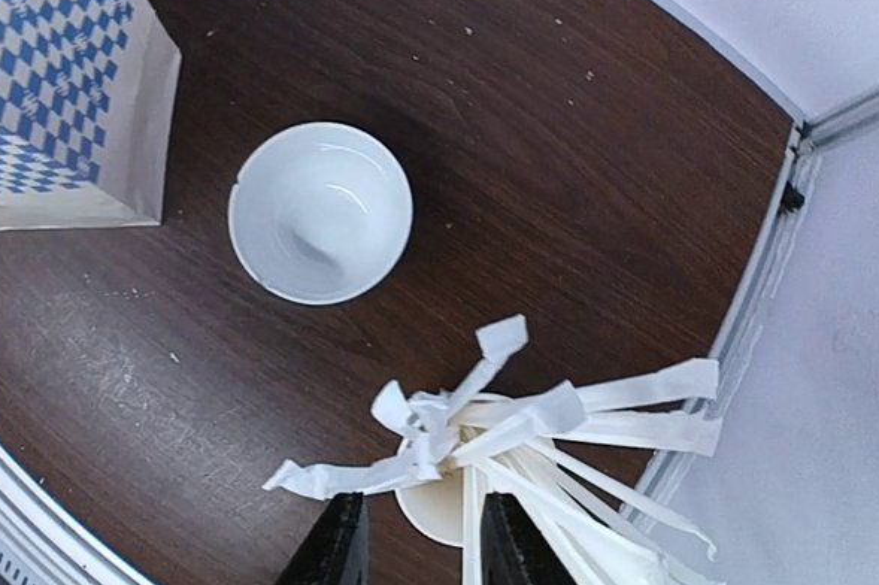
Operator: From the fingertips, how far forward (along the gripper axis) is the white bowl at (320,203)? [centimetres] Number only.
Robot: 28.1
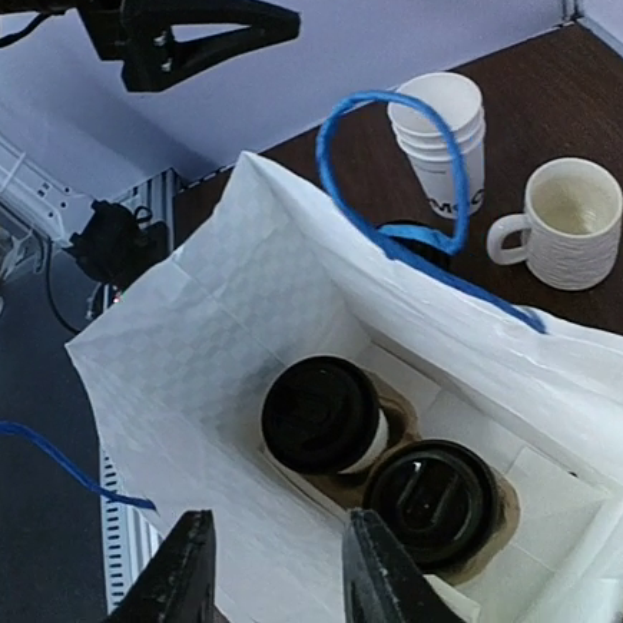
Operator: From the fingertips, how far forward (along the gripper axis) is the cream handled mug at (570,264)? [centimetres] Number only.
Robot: 28.6
